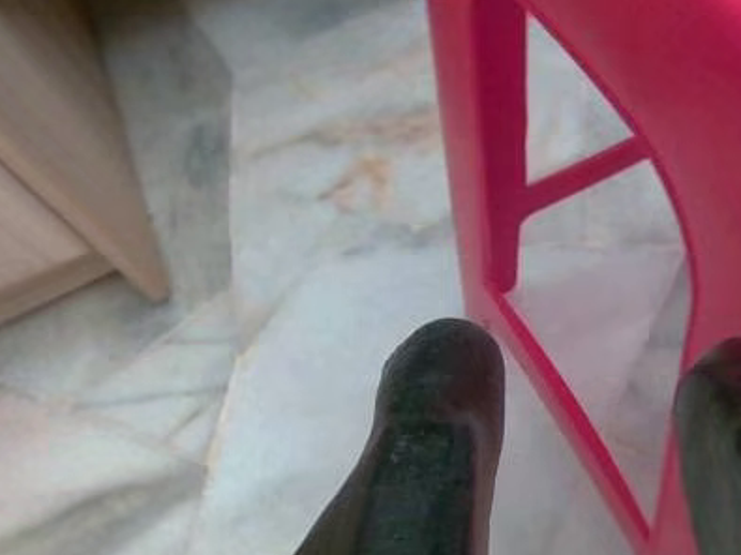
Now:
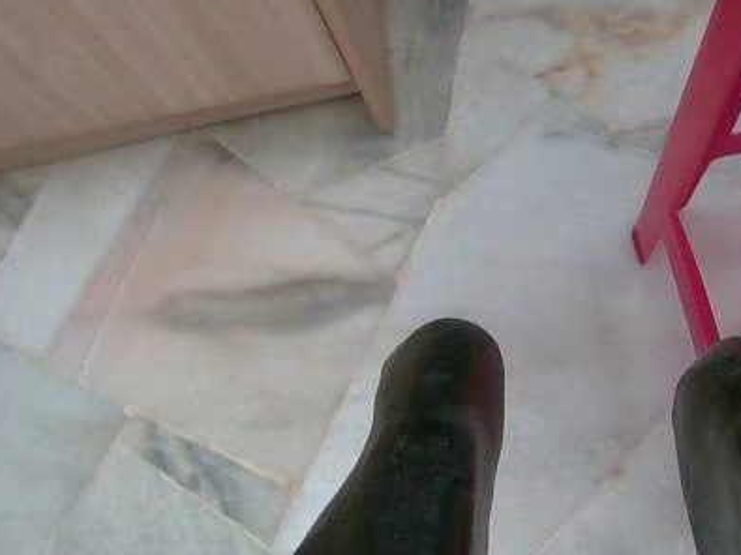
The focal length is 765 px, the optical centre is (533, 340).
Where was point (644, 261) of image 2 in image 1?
hidden
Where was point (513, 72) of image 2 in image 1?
[293, 201]
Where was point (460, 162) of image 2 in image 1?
[254, 310]
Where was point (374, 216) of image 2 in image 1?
[165, 399]
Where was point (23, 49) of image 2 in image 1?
out of view
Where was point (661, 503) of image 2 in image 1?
out of view
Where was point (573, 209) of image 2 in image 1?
[393, 324]
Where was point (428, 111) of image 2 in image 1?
[207, 267]
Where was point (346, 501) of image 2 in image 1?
on the gripper
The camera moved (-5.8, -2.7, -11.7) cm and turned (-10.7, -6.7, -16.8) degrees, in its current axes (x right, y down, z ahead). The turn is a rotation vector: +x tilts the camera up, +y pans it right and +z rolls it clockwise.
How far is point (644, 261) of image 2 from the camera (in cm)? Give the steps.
Same point in image 1: hidden, so can't triangulate
Depth by eye ≈ 73.5 cm
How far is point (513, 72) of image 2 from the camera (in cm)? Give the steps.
Same point in image 1: (293, 201)
Lens distortion: small
With the camera's turn undone = (293, 201) rotated by (10.7, 6.7, 16.8) degrees = (449, 0)
Shift in y = 0 - 72 = -72 px
Pixels from centre = 0 - 340 = -340 px
Depth = (focal length · move down - pixels from centre · move ahead) / shift = (765 · (-2.7) - (-340) · (-11.7)) / (-72) = (-2065.5 - 3978) / (-72) = -6043.5 / (-72) = 83.9 cm
